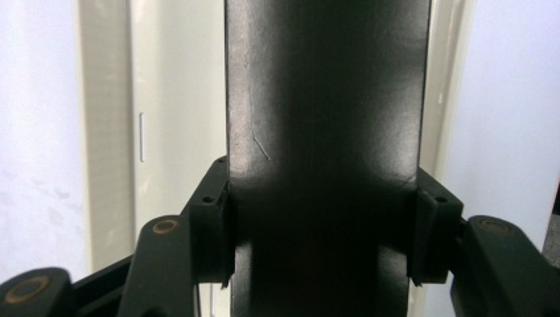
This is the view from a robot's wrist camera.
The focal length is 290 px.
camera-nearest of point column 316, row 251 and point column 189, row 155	Point column 316, row 251
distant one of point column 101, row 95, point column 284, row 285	Point column 101, row 95
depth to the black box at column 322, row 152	7 centimeters
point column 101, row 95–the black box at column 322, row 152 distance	16 centimeters
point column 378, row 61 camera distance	7 centimeters
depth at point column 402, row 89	7 centimeters
